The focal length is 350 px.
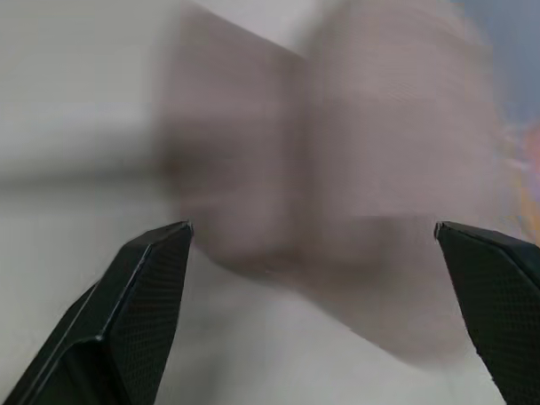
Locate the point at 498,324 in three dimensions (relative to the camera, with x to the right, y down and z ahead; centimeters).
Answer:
(5.0, 2.7, 7.7)

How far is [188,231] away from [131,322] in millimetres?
39

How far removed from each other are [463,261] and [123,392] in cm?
8.4

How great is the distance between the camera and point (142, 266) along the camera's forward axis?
0.229 ft

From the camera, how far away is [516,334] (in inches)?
2.80

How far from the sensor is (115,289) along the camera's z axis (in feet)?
0.210

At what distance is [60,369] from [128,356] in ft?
0.038

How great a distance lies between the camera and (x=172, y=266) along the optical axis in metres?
0.088

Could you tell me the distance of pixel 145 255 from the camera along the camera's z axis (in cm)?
7.2

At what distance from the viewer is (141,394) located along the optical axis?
6.8 centimetres

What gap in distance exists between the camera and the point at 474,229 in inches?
3.57

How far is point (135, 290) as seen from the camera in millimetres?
66

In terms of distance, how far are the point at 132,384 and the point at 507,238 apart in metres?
0.085

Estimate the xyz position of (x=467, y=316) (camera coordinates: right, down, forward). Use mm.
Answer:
(51, 30, 91)
